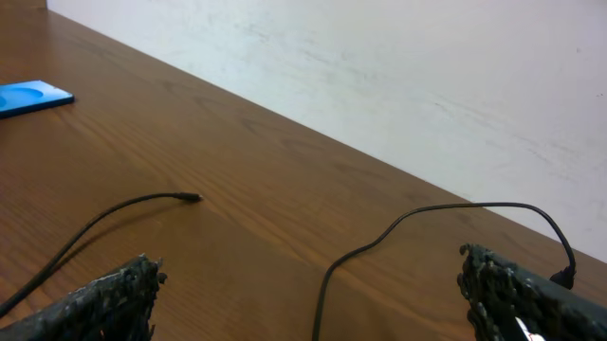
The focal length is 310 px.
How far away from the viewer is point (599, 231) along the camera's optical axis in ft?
1.638

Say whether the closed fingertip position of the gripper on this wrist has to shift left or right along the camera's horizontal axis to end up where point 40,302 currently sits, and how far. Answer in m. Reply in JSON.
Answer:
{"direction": "left", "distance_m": 0.192}

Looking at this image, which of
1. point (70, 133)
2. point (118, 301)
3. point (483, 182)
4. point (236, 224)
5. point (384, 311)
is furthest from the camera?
point (483, 182)

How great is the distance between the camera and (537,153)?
0.491 meters

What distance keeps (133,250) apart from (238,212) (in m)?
0.120

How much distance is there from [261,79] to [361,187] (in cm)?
32.2

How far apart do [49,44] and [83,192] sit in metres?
0.513

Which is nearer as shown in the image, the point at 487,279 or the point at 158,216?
the point at 487,279

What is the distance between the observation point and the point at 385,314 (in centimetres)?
30.6

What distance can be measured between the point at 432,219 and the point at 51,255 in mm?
474

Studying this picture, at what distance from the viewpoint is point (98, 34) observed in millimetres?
778

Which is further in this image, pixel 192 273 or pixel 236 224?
pixel 236 224

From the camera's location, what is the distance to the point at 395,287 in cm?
33.9

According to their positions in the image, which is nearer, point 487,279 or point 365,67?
point 487,279

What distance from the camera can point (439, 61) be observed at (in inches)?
19.77

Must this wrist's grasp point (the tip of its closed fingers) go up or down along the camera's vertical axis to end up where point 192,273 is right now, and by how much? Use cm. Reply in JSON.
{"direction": "down", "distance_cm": 6.1}

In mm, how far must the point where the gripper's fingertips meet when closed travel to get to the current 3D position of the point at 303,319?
207

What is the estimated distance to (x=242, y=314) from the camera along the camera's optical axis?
26.2 cm

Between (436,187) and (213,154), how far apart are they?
16.12 inches

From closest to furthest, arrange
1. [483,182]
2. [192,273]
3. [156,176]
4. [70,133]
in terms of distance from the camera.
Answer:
[192,273] → [156,176] → [70,133] → [483,182]

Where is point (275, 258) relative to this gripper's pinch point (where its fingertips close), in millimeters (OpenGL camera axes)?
(-26, -60, -231)

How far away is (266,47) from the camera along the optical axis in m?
0.619

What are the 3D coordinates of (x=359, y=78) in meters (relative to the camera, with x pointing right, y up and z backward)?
(0.109, 0.168, -0.566)

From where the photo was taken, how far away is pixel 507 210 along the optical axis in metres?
0.553

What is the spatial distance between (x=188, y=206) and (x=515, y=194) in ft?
1.739

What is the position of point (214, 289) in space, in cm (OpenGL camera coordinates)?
(-7.7, -10.8, -27.6)

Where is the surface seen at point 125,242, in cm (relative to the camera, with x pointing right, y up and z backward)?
(-16.6, -7.0, -28.9)
